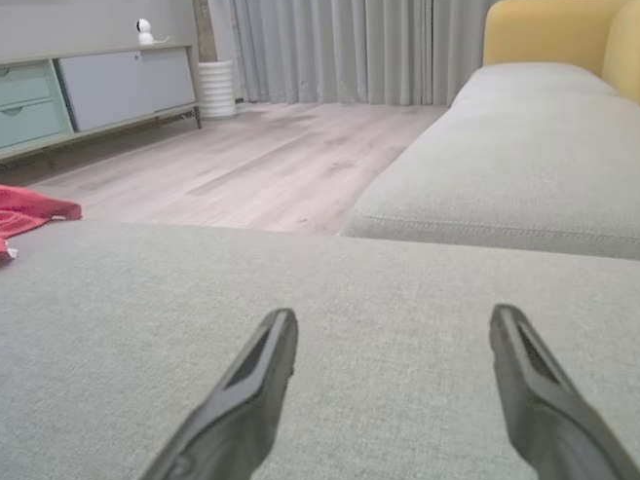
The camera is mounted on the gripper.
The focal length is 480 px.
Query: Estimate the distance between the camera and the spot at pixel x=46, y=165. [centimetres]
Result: 262
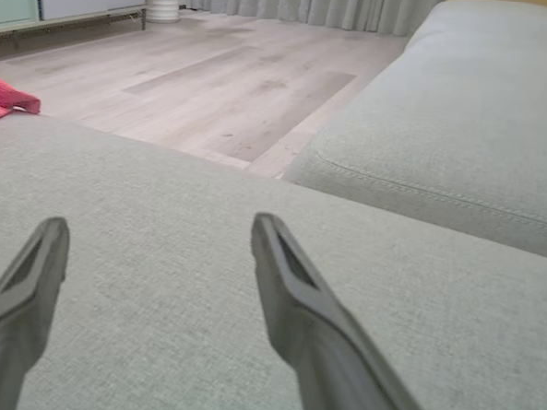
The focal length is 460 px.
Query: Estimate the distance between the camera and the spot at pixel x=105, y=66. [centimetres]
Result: 208
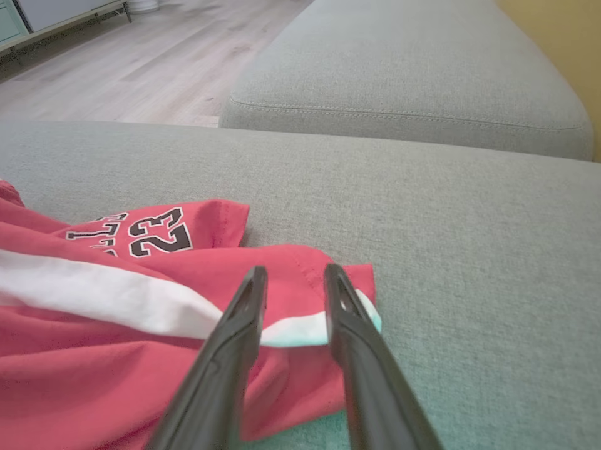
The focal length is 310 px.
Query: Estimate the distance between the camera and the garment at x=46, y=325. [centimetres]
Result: 11
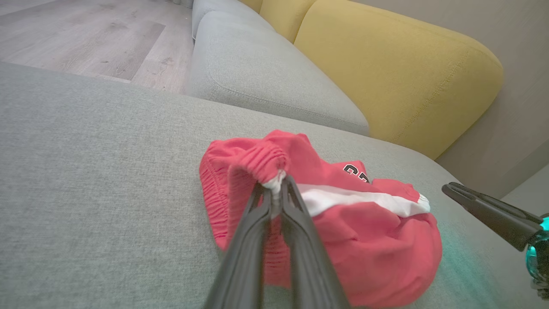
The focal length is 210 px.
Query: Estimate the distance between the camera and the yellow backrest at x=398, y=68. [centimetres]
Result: 70
